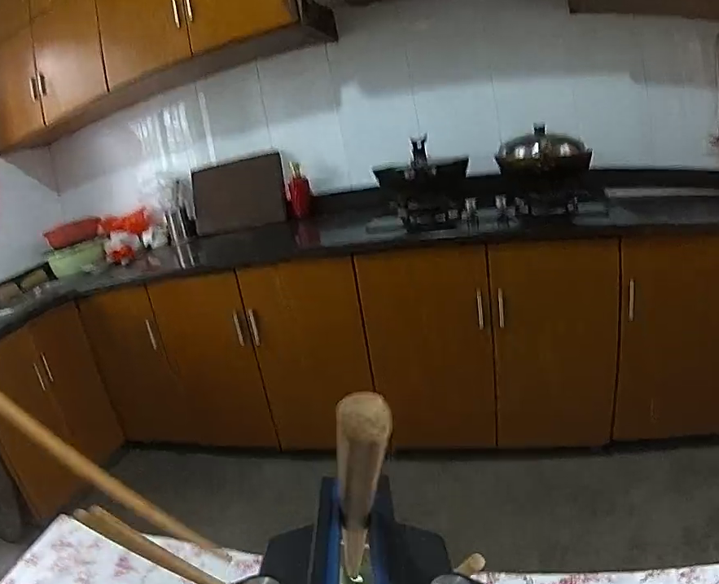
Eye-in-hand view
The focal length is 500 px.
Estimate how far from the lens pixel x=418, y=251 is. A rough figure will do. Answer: approximately 1.37 metres
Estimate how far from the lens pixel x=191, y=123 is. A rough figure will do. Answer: approximately 2.03 metres
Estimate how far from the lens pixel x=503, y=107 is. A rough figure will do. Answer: approximately 1.71 metres
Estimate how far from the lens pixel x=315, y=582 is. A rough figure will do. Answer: approximately 0.08 metres
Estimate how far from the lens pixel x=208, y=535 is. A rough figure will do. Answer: approximately 1.38 metres
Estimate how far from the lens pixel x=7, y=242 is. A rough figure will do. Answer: approximately 1.97 metres
